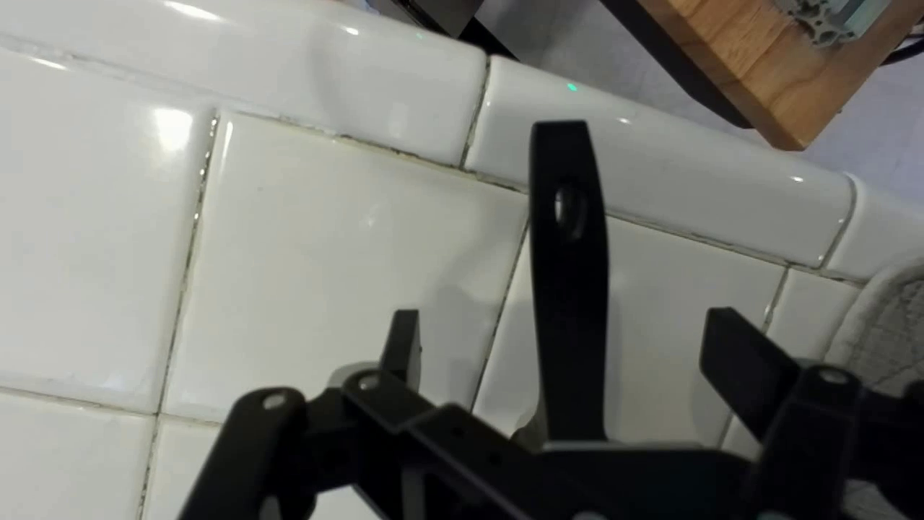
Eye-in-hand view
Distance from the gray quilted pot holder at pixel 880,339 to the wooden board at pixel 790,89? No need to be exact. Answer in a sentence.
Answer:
From the wooden board at pixel 790,89 to the gray quilted pot holder at pixel 880,339 it is 23 cm.
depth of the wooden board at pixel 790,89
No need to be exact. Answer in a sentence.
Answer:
The wooden board at pixel 790,89 has a depth from the camera of 38 cm.
